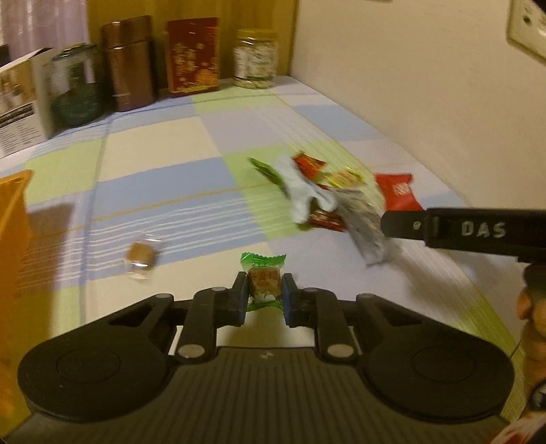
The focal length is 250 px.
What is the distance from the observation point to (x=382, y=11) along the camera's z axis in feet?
0.99

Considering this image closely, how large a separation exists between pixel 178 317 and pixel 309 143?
320 mm

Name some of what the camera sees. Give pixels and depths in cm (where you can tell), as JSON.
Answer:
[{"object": "clear yellow-lidded jar", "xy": [255, 58]}, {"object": "white carton", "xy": [24, 102]}, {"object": "dark glass jar", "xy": [73, 91]}, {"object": "small green-wrapped candy", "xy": [263, 283], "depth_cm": 14.1}, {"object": "red box", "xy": [193, 55], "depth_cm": 42.6}, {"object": "copper tin", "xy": [128, 63], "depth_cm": 37.4}]

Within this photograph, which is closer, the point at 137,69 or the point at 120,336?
the point at 120,336

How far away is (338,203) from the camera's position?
230 millimetres

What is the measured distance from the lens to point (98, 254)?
201 millimetres

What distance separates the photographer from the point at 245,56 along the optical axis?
47.7cm

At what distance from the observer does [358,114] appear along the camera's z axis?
0.46 m

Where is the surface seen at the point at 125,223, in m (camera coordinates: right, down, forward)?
(-0.142, 0.008, 0.230)

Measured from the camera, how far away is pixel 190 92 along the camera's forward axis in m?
0.48

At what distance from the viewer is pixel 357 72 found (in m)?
0.43

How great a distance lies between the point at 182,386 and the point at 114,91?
0.54 metres

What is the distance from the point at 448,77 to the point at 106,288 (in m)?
0.48

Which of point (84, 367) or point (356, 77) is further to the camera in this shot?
point (356, 77)

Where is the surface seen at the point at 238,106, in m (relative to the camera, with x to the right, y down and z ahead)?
(-0.052, -0.204, 0.445)

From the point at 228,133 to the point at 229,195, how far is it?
0.465 feet

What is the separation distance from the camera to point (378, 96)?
40.0 cm

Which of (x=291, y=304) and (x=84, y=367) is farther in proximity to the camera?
(x=291, y=304)
